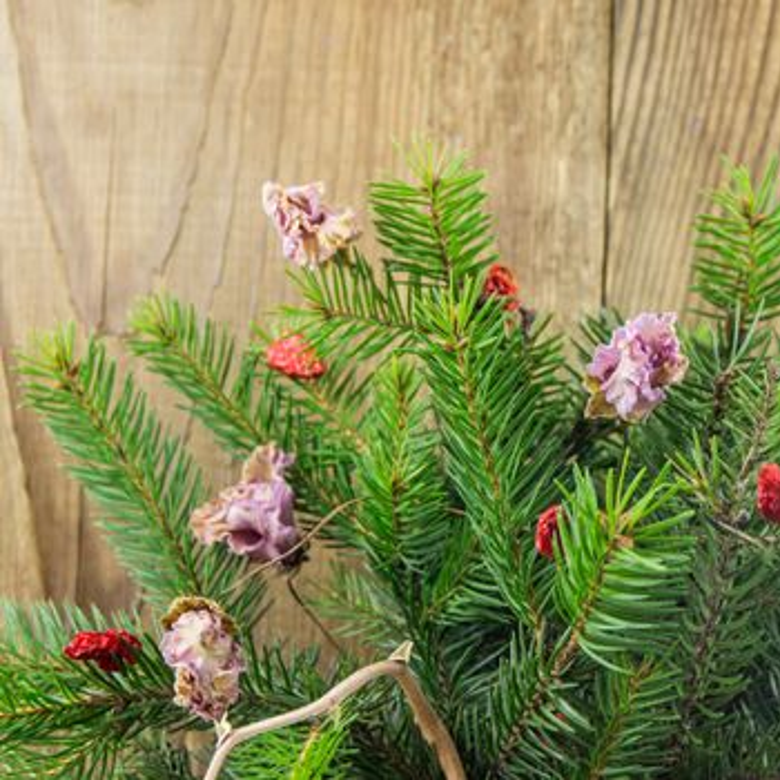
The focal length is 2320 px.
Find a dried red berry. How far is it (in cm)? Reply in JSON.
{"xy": [103, 649], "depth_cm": 75.0}
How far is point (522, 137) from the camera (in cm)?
95.5
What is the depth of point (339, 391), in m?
0.853
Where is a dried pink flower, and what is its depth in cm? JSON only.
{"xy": [252, 509], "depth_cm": 81.7}
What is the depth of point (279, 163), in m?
0.957
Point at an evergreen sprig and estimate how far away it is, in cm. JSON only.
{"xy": [132, 473], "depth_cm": 82.6}
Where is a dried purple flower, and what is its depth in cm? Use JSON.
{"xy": [203, 656], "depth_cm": 70.5}
